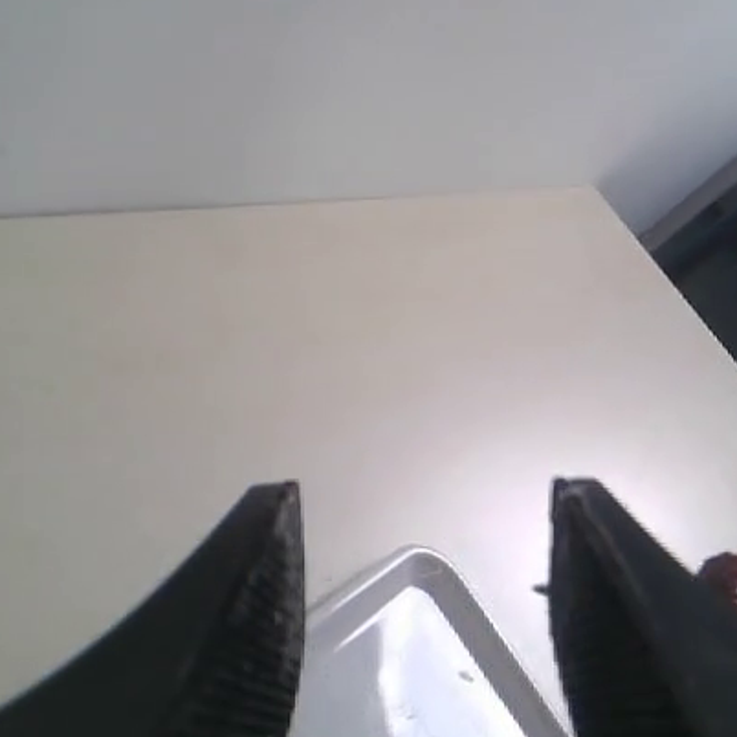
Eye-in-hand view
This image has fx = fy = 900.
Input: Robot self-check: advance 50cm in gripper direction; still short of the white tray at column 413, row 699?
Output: nope
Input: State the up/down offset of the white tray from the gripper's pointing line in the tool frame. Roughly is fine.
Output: down: 24cm
